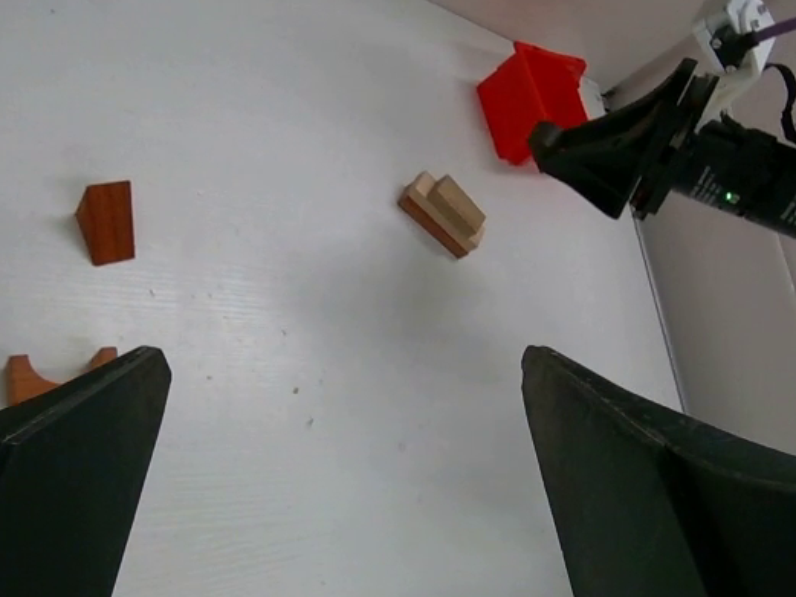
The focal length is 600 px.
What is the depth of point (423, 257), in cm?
58.8
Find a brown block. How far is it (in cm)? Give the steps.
Location: (104, 214)
Edge pixels: (102, 183), (108, 263)
Size in the image = sqrt((108 - 102)^2 + (263 - 183)^2) = 80 px
Physical size: about 5.5 cm
Distance from the camera = focal length * physical size / size in the image = 600 * 5.5 / 80 = 41.2 cm
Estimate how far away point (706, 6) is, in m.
0.36
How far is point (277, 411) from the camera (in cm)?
44.9
